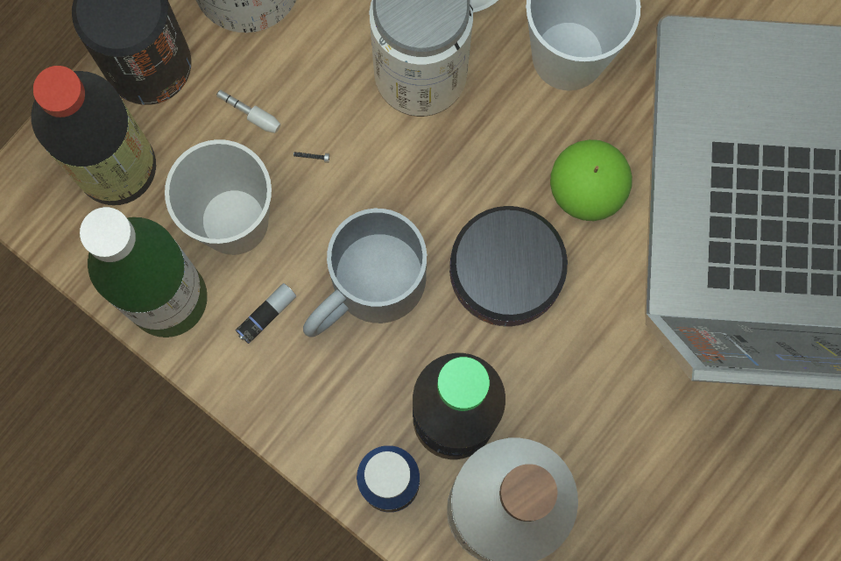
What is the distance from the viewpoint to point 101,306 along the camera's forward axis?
1.14m

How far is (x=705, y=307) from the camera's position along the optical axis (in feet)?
3.70

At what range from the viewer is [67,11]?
1.93 metres

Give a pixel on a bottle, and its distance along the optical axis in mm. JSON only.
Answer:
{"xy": [388, 479], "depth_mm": 1010}

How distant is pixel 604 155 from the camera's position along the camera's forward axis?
3.633ft

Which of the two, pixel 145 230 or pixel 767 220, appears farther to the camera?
pixel 767 220

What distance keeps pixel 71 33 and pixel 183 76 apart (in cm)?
82.8

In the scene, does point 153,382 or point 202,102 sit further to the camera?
point 153,382

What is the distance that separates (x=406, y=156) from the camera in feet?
3.81

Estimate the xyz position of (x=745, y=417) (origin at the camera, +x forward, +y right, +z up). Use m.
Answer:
(1.126, 0.238, -0.100)

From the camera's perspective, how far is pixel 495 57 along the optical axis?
3.855 ft

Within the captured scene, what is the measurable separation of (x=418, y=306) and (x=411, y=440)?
0.326 feet

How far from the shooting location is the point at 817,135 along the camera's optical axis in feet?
3.78

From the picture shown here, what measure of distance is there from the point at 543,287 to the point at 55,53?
1019mm

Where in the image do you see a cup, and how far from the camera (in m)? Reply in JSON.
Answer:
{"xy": [578, 38], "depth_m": 1.174}

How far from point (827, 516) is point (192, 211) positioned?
1.675 ft

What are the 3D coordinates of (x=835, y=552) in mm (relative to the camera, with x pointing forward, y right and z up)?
(1109, 299, -196)

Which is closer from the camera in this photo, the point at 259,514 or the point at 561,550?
the point at 561,550

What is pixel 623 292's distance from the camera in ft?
3.75
